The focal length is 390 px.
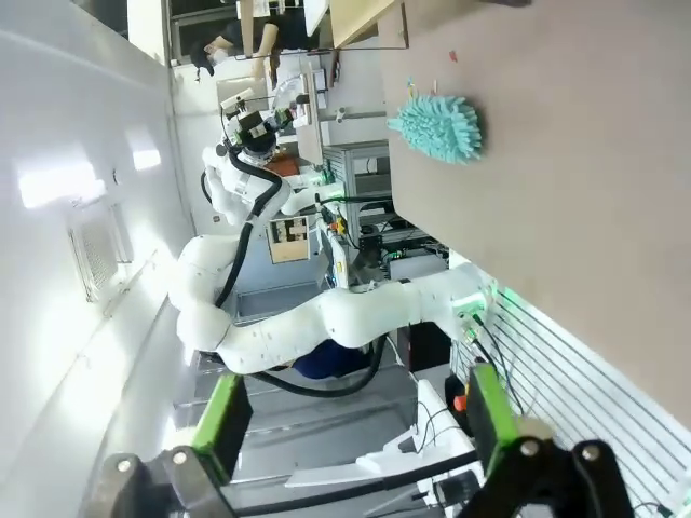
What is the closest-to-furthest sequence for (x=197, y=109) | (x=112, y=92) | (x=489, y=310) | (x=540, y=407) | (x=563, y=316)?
(x=563, y=316) → (x=540, y=407) → (x=489, y=310) → (x=112, y=92) → (x=197, y=109)

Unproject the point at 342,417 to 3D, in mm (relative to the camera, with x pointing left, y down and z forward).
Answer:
(34, 1516, 3740)

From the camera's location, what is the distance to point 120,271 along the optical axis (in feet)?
9.84

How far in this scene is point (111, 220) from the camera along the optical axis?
2945mm

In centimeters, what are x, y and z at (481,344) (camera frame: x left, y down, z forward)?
(-32.0, 18.5, 87.8)

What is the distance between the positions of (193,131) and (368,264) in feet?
11.81

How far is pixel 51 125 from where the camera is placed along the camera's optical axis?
2061 millimetres

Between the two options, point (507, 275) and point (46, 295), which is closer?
point (507, 275)

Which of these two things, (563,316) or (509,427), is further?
(563,316)

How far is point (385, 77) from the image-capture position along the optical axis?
903 mm

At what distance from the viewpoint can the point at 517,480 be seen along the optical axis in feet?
0.27

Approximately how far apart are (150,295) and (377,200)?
256.7cm

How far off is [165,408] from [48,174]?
246.1 cm

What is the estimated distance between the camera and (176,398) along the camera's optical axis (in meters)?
3.73

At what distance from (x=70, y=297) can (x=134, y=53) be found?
2904 mm

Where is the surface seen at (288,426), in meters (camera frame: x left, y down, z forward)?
(0.577, 1.610, 3.678)

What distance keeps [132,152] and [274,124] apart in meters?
3.40

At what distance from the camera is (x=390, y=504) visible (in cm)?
240.1

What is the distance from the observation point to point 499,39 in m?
0.45

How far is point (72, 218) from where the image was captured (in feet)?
7.68

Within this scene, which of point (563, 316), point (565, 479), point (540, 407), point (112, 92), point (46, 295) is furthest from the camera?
point (112, 92)

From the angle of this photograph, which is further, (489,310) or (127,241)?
(127,241)

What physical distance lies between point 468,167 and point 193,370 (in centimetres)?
445.5
